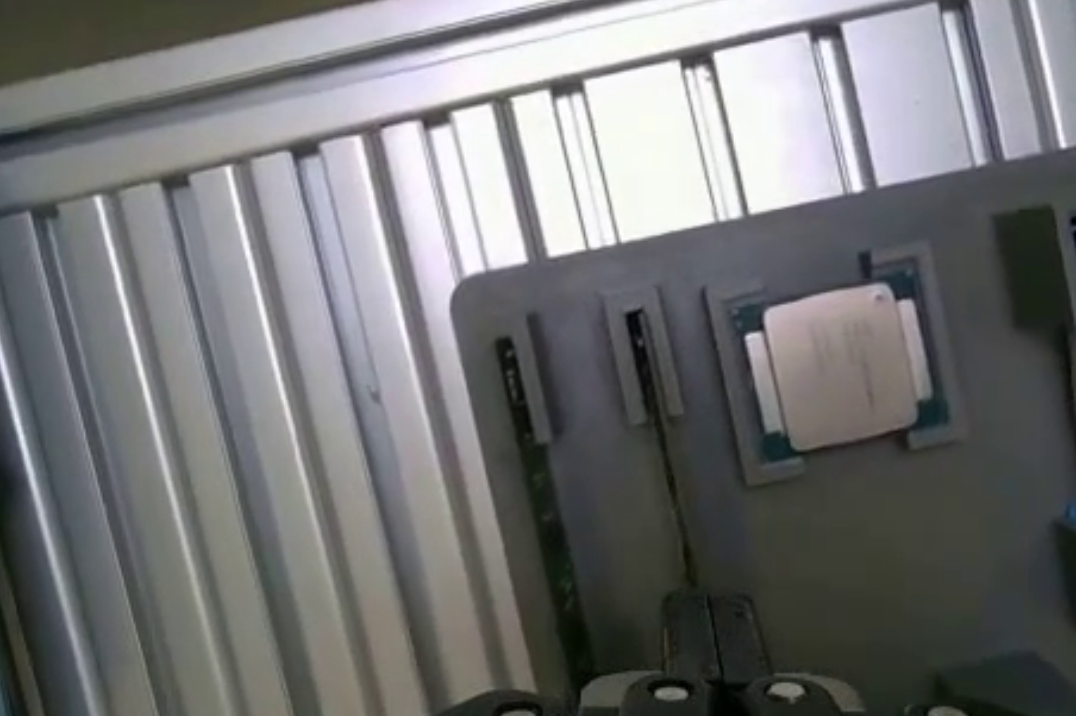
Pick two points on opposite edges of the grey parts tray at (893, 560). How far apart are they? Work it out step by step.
Actual size ≈ 15.0 cm
Opposite edges: (789, 209), (885, 707)
Size in pixels = √((885 − 789)² + (707 − 209)²) = 507 px
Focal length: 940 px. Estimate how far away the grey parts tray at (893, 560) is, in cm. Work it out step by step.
Distance = focal length × actual size ÷ size in pixels = 940 × 15.0 ÷ 507 = 27.8 cm
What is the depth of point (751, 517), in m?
0.276
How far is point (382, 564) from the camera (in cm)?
28.5
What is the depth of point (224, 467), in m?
0.283
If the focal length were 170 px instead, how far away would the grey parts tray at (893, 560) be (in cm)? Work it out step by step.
Distance = focal length × actual size ÷ size in pixels = 170 × 15.0 ÷ 507 = 5.0 cm
